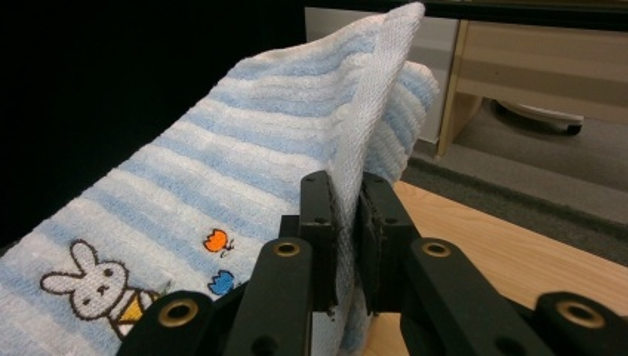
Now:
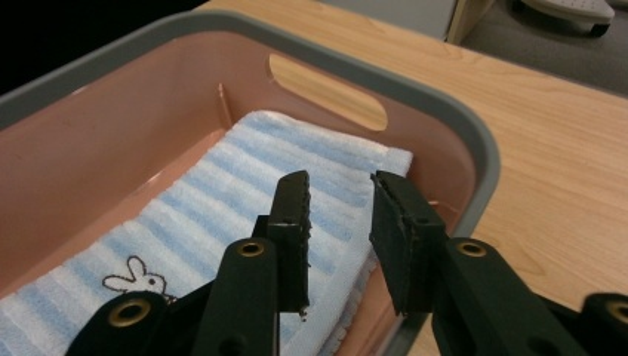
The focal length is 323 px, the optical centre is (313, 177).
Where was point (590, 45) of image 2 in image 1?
[568, 141]
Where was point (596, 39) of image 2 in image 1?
[572, 136]
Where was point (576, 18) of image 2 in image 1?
[552, 120]
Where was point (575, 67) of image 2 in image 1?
[556, 161]
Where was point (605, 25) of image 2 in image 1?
[577, 126]
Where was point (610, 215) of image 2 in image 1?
hidden
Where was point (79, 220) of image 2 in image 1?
hidden
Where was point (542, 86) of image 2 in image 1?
[465, 215]
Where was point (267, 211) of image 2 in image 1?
hidden
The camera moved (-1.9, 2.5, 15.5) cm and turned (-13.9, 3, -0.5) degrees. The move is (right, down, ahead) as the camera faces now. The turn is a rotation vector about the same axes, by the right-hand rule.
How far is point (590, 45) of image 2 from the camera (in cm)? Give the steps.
Match in image 1: (568, 141)
Lens distortion: small
Without the rotation = (568, 141) rotated by (13.9, -3, 0.5) degrees = (556, 63)
Disparity in x = 556 - 590 = -34 px
Pixels from centre = 556 - 313 = 243 px
Depth = (focal length * move right - pixels from centre * move ahead) / disparity = (323 * (-1.9) - 243 * 15.5) / (-34) = (-613.7 - 3766.5) / (-34) = -4380.2 / (-34) = 128.8 cm
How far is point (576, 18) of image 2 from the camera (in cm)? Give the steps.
Match in image 1: (552, 120)
Lens distortion: small
Without the rotation = (552, 120) rotated by (13.9, -3, 0.5) degrees = (544, 40)
Disparity in x = 544 - 576 = -32 px
Pixels from centre = 544 - 313 = 231 px
Depth = (focal length * move right - pixels from centre * move ahead) / disparity = (323 * (-1.9) - 231 * 15.5) / (-32) = (-613.7 - 3580.5) / (-32) = -4194.2 / (-32) = 131.1 cm
